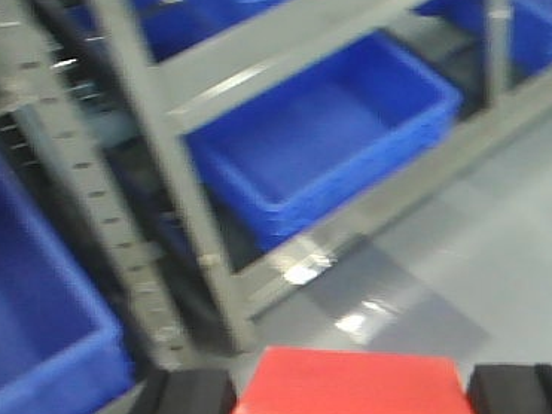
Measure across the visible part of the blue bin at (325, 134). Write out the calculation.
Real span ≈ 43.8 cm
Edges: (221, 197), (432, 71)
Span in pixels = sqrt((432 - 221)^2 + (197 - 71)^2) = 246 px
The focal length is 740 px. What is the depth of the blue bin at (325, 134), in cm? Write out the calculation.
Depth = focal length * real span / span in pixels = 740 * 43.8 / 246 = 131.8 cm
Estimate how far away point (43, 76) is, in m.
0.798
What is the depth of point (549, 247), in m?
1.354
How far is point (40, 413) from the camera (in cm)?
99.1
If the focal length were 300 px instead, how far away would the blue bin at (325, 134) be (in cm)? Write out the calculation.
Depth = focal length * real span / span in pixels = 300 * 43.8 / 246 = 53.4 cm
